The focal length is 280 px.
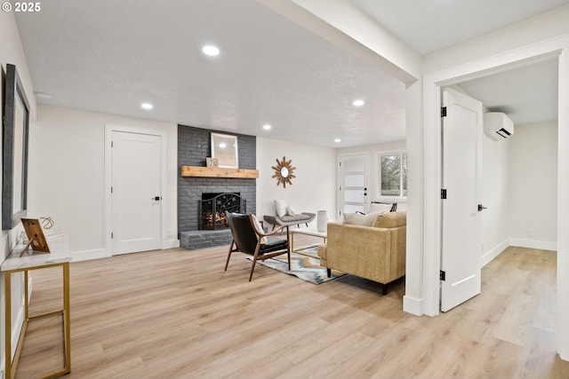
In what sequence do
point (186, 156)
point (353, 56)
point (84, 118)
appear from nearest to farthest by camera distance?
point (353, 56) < point (84, 118) < point (186, 156)

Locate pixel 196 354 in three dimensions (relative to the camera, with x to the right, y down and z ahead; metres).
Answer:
(-0.58, 1.09, 1.86)

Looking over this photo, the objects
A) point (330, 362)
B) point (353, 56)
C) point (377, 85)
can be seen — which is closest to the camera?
point (330, 362)

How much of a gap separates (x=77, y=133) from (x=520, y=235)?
25.1ft

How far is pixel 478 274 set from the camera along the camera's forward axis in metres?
2.89

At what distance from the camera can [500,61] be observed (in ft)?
6.77

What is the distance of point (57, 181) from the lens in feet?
13.5

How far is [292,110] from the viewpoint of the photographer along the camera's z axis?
434cm

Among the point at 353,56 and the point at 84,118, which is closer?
the point at 353,56

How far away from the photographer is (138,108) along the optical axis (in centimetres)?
423

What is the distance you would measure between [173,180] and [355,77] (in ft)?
12.3

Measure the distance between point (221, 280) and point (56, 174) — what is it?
2.96m

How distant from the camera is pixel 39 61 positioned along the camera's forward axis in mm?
2666

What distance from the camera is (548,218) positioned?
4859 mm

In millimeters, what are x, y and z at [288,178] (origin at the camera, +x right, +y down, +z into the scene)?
(102, -272, 7223)

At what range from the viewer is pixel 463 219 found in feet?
8.67

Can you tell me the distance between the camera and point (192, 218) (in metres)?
5.46

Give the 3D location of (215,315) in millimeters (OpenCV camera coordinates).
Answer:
(-591, 1083, 2430)

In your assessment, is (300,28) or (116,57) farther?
(116,57)

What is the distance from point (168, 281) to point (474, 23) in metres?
3.76

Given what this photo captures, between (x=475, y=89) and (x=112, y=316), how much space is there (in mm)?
4270

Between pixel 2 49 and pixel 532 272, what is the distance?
5453mm

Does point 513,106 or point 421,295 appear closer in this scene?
point 421,295
